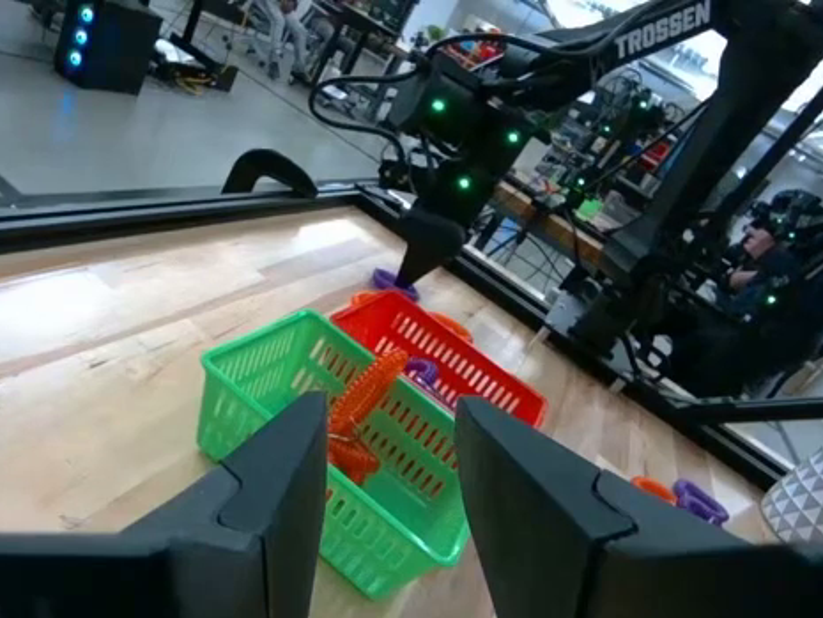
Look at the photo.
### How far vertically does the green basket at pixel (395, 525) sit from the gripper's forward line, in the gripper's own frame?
Down by 11.1 centimeters.

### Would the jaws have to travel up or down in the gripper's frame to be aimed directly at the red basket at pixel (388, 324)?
Down.

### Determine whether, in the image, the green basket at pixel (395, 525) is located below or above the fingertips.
Below.

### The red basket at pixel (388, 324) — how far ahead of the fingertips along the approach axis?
34.0 centimeters.

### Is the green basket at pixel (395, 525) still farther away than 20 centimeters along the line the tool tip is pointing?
Nope.

